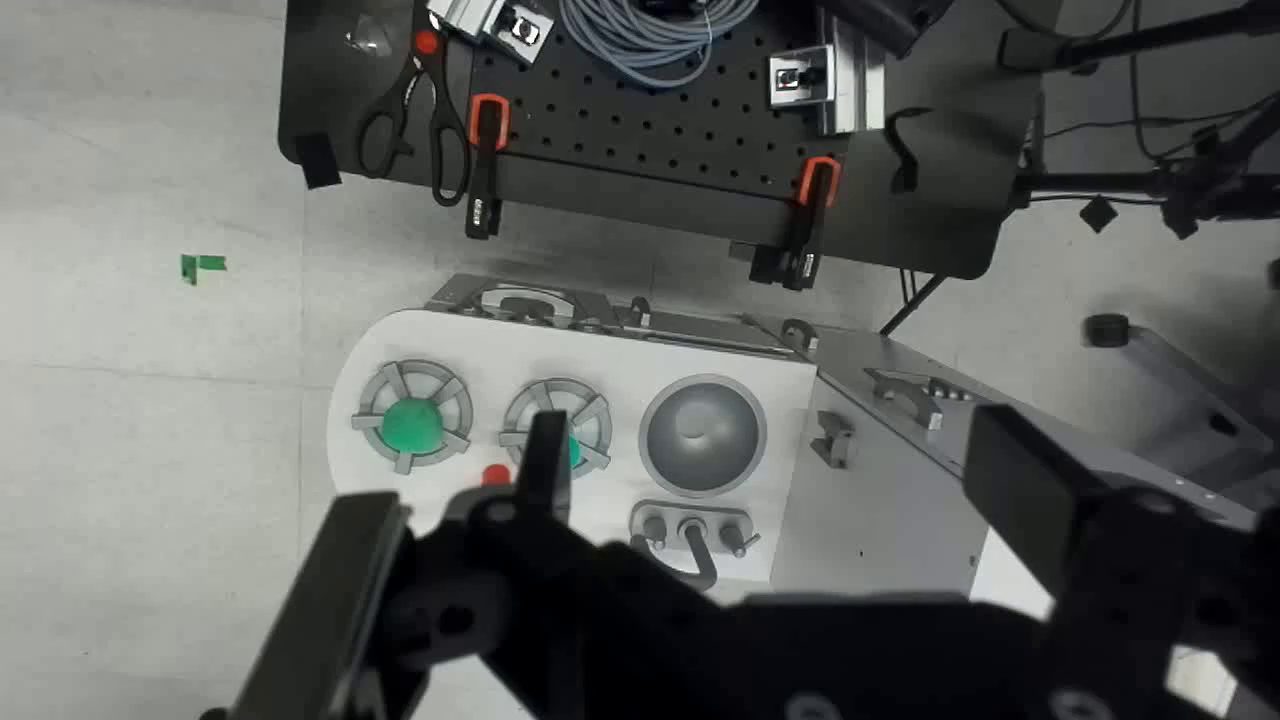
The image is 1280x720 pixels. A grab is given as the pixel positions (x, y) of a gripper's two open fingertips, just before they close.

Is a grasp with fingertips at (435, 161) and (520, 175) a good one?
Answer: Yes

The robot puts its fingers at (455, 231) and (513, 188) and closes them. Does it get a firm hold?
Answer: Yes

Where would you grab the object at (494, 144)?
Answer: [[444, 164], [511, 173]]

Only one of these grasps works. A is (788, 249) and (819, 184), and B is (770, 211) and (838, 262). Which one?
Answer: B

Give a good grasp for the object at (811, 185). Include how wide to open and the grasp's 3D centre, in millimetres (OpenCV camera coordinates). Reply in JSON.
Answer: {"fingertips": [[780, 211], [829, 233]], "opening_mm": 45, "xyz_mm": [135, -114, 601]}

